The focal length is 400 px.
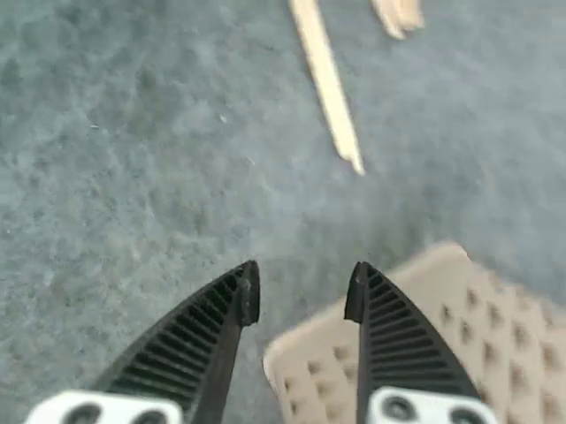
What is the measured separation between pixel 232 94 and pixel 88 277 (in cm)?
11.6

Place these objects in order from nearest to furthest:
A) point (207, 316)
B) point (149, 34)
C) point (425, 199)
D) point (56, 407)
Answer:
point (56, 407), point (207, 316), point (149, 34), point (425, 199)

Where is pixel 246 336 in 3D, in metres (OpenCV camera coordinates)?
(-0.027, 0.072, 0.231)

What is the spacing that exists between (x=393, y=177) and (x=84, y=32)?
0.169 m

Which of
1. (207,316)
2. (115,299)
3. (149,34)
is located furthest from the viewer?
(115,299)

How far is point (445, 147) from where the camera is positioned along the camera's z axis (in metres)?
0.233

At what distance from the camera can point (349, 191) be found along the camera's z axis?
0.735 ft

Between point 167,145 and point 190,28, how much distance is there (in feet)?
0.179

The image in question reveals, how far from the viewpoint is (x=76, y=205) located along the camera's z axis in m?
0.191

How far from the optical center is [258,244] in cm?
21.8

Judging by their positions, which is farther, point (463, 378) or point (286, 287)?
point (286, 287)

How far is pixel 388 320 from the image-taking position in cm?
10.4

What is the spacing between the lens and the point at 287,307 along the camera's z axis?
23.3 centimetres

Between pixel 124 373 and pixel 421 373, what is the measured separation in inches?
2.46

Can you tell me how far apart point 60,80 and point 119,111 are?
27 mm

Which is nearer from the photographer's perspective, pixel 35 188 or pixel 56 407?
pixel 56 407

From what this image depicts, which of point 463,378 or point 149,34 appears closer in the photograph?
point 463,378

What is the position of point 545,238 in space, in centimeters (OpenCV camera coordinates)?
(17.0, 1.7, 26.9)

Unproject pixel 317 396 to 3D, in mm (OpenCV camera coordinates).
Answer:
(12, 87, 189)

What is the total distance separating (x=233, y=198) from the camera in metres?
0.208

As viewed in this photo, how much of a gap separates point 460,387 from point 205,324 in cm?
6.0

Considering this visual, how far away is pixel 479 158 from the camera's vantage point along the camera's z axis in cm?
24.0

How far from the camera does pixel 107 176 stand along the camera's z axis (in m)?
0.191
